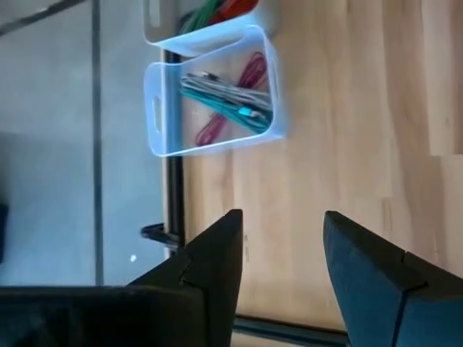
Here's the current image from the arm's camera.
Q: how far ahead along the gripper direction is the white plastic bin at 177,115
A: 16.1 inches
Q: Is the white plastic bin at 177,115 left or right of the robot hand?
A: left
